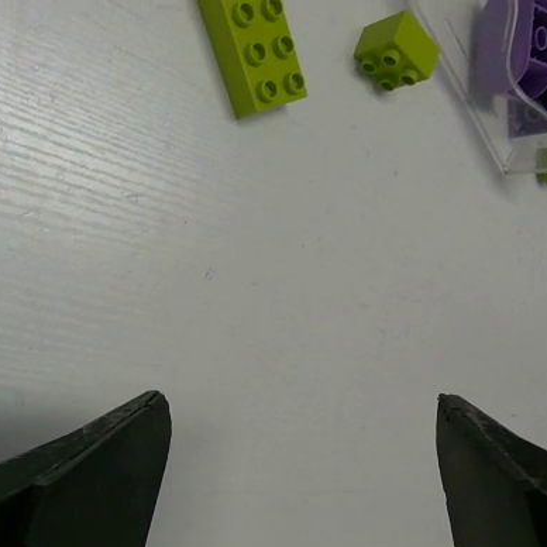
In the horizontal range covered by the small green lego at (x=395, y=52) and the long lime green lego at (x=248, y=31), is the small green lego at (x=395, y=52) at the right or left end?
Right
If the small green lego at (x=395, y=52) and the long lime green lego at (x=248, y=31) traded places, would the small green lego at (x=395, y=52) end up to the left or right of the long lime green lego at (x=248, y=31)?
Left
